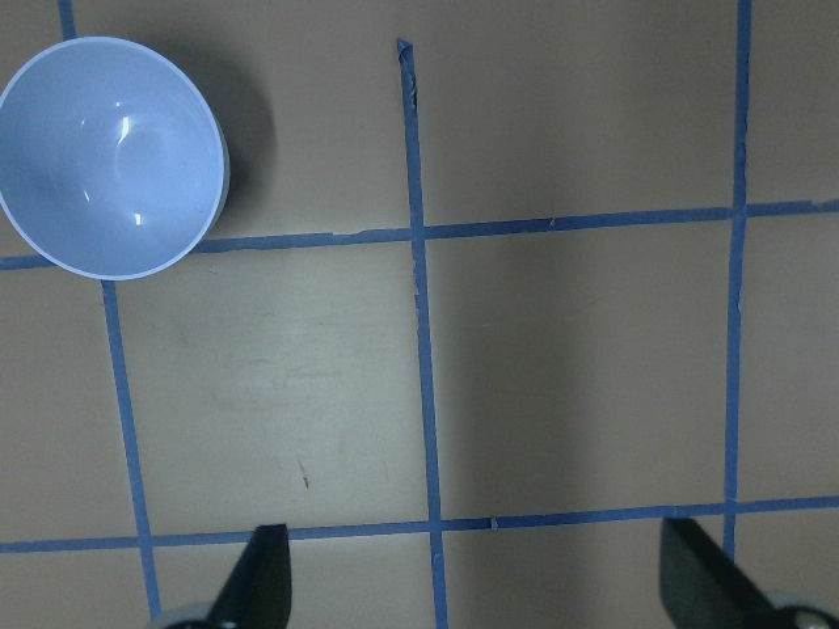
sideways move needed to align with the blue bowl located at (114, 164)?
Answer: Left 24.1 cm
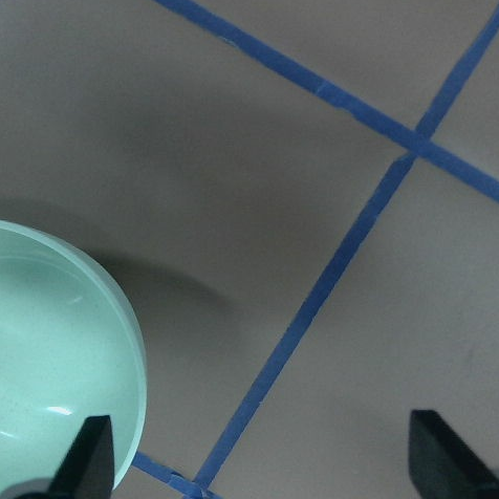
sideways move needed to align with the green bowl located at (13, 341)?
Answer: Left 12.7 cm
